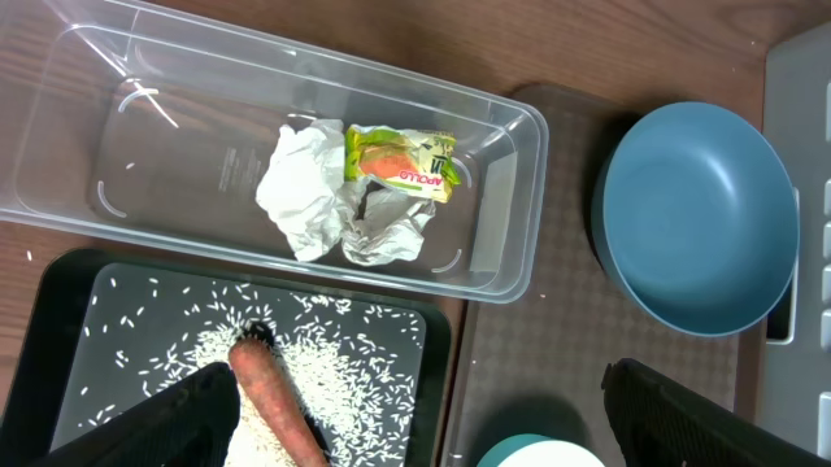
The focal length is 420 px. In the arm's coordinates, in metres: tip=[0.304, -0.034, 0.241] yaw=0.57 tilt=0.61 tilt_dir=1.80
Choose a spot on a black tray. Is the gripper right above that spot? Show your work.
Black tray: pixel (56, 326)
Going straight down, the gripper lands at: (345, 310)
Error right in the picture ≈ -0.195 m
Error up in the picture ≈ -0.011 m
Picture right, in the arm's axes = (cos(yaw), sin(yaw)) = (cos(0.57), sin(0.57)) = (0.842, 0.540)
Picture up, in the arm's axes = (-sin(yaw), cos(yaw)) = (-0.540, 0.842)
Move = error right * picture right + error up * picture up = -0.195 * (0.842, 0.540) + (-0.011) * (-0.540, 0.842) = (-0.158, -0.115) m
Goal = tip + move = (0.304, -0.034) + (-0.158, -0.115) = (0.146, -0.149) m
Distance to move = sqrt((-0.158)^2 + (-0.115)^2) = 0.195 m
Lined up (within 0.02 m)? 0.195 >= 0.02, so no
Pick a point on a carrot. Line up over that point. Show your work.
Carrot: pixel (261, 378)
Going straight down, the gripper lands at: (345, 310)
Error right in the picture ≈ -0.058 m
Error up in the picture ≈ -0.046 m
Picture right, in the arm's axes = (cos(yaw), sin(yaw)) = (cos(0.57), sin(0.57)) = (0.842, 0.540)
Picture up, in the arm's axes = (-sin(yaw), cos(yaw)) = (-0.540, 0.842)
Move = error right * picture right + error up * picture up = -0.058 * (0.842, 0.540) + (-0.046) * (-0.540, 0.842) = (-0.024, -0.070) m
Goal = tip + move = (0.304, -0.034) + (-0.024, -0.070) = (0.280, -0.104) m
Distance to move = sqrt((-0.024)^2 + (-0.070)^2) = 0.074 m
Already lined up (within 0.02 m)? 0.074 >= 0.02, so no
